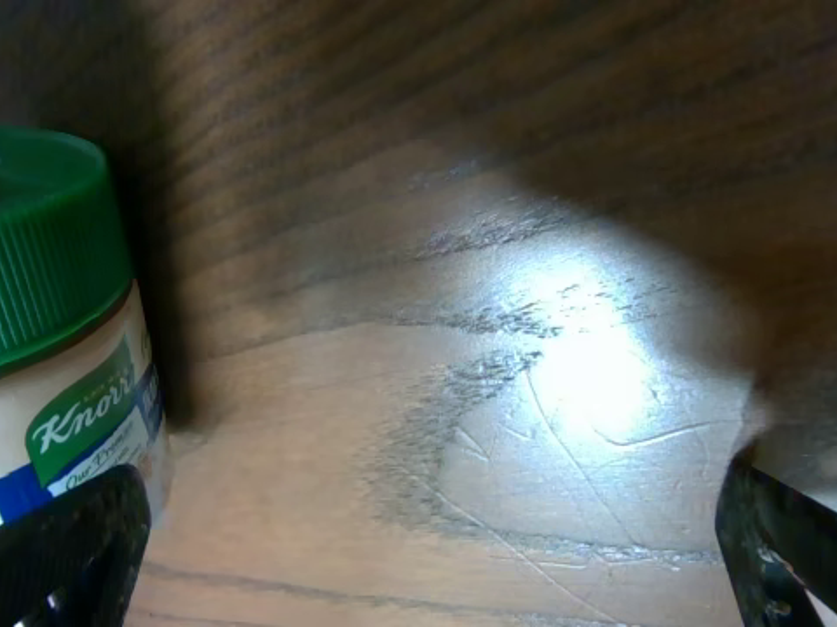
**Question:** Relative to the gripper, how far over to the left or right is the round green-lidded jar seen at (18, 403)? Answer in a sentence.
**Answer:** The left/right displacement of the round green-lidded jar seen at (18, 403) relative to the tool tip is 6.1 cm to the left.

